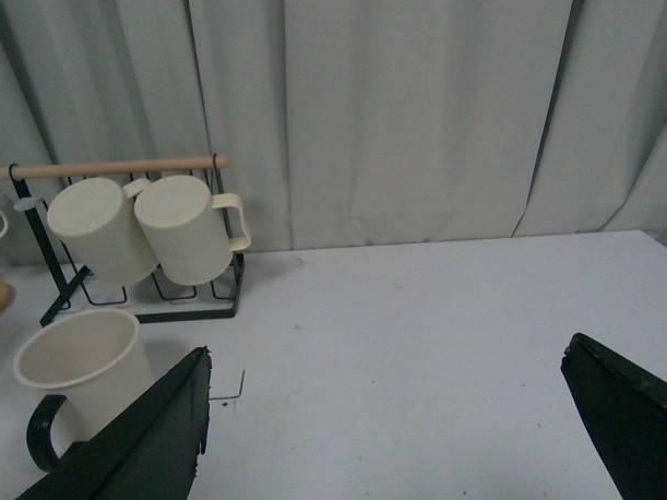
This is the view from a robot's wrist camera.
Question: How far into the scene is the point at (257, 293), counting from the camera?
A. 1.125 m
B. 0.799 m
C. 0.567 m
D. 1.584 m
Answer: C.

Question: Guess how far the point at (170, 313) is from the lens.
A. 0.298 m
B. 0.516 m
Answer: B.

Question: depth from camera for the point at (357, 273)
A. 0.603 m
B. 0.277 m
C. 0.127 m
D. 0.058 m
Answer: A.

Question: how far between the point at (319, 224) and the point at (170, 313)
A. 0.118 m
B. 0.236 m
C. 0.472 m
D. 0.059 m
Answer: B.

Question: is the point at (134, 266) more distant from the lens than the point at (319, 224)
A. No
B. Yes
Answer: A.

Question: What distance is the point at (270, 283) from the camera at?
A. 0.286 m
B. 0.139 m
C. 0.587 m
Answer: C.

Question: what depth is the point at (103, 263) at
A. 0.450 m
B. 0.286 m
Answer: A.

